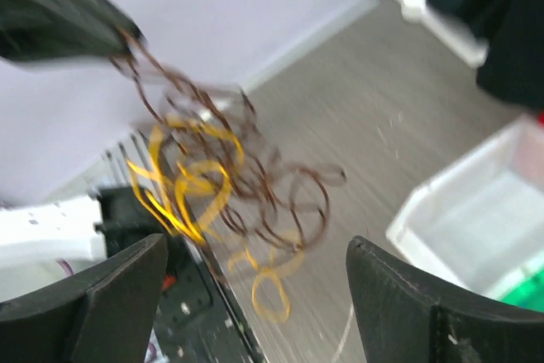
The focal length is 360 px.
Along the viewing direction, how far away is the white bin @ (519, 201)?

Roughly 398 mm from the viewpoint.

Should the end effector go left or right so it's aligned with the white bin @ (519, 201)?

Right.

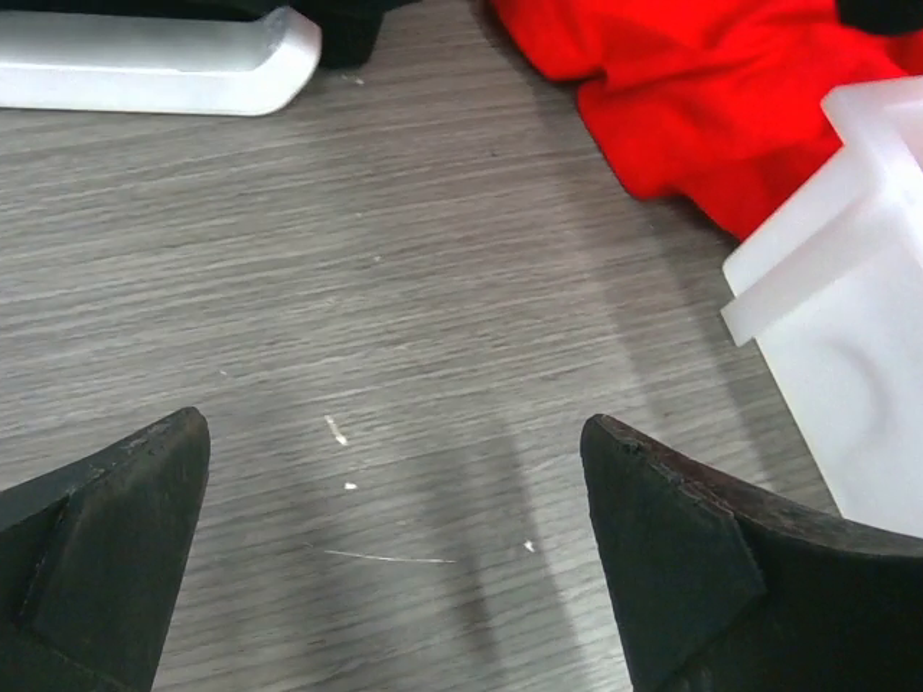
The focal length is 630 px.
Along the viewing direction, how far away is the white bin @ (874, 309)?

Roughly 168 mm from the viewpoint.

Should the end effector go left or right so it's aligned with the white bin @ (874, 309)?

Right.

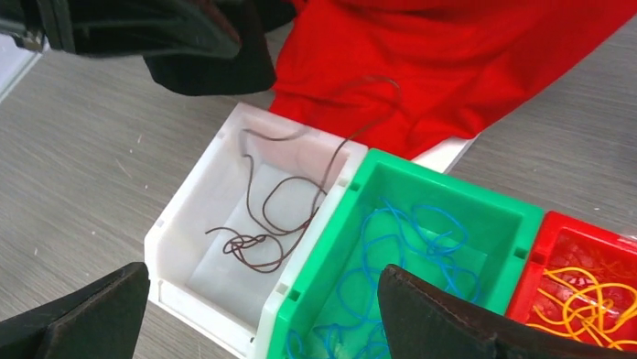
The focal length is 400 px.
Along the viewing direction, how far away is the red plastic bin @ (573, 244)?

Roughly 247 mm from the viewpoint.

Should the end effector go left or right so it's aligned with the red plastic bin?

Right.

